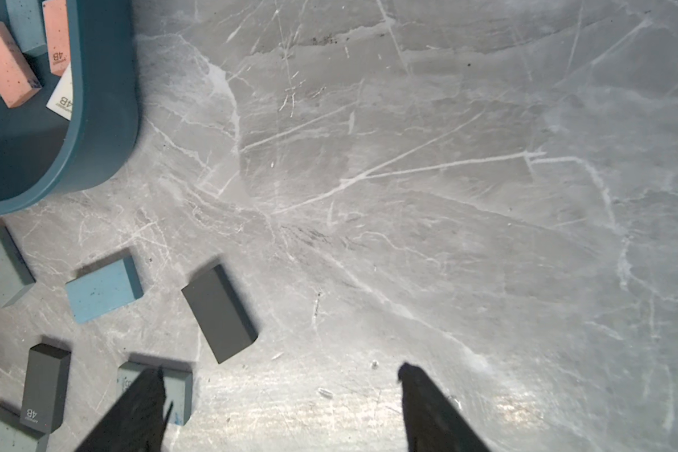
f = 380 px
If you convert top-origin pixel y to y-up coordinates using y' = height - y, which has the smaller y', the light blue eraser located at (x=106, y=288) or the dark grey eraser located at (x=49, y=359)?
the dark grey eraser
Cropping away the lower part of the picture bit by bit, which of the light blue eraser located at (x=106, y=288) or the dark grey eraser located at (x=49, y=359) is the last to remain?
the light blue eraser
Is the dark grey eraser located at (x=49, y=359) in the direction the gripper goes when it moves left in the camera image?
yes
